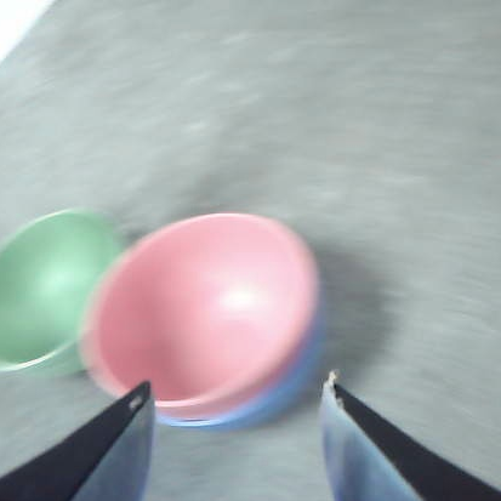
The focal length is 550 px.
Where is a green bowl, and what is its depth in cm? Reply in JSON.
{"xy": [41, 289], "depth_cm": 50.1}
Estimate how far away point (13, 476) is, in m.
0.085
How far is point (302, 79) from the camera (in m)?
0.560
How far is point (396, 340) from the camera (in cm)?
37.6
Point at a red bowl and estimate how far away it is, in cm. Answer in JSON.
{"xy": [206, 308], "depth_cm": 41.4}
